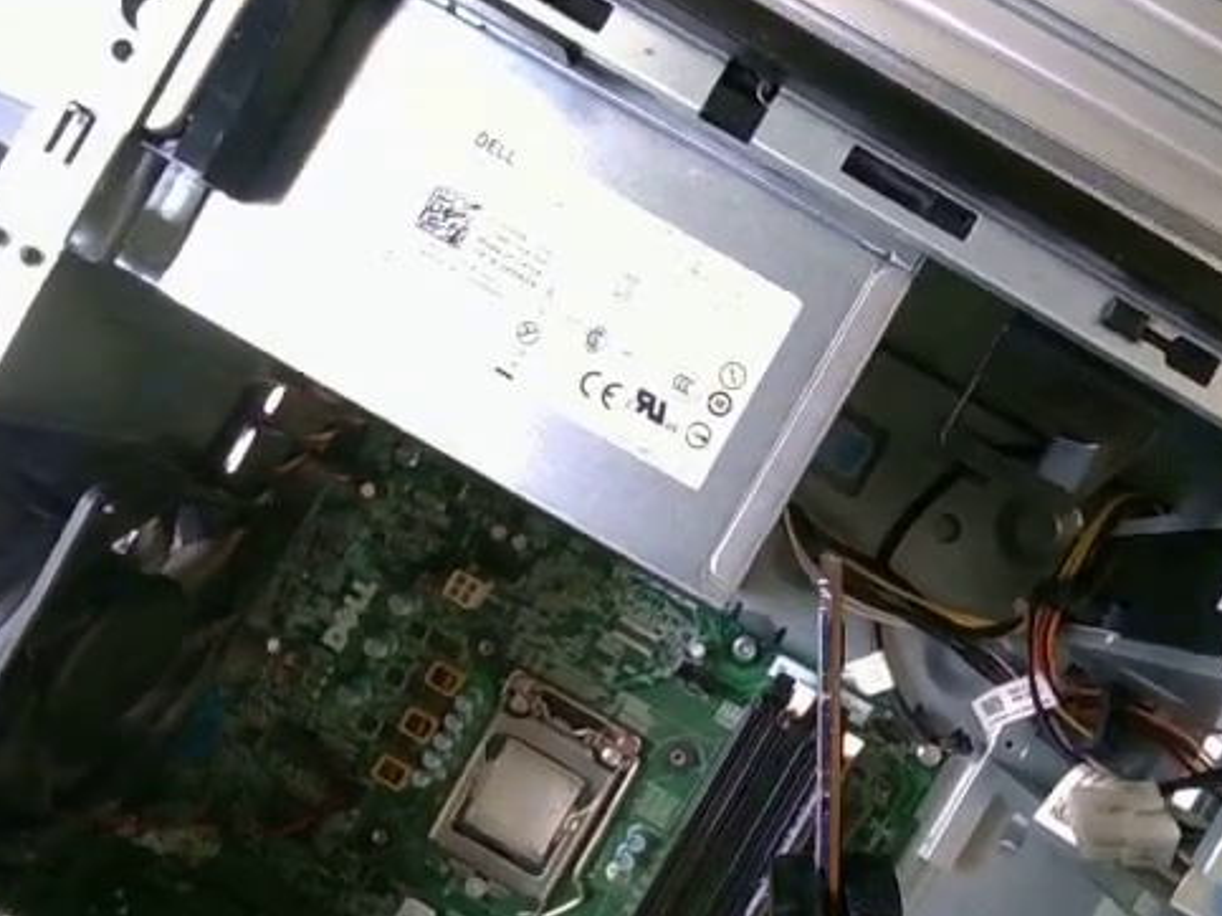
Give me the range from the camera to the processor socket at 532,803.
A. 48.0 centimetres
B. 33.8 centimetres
B. 33.8 centimetres
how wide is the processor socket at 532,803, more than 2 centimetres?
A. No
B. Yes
B. Yes
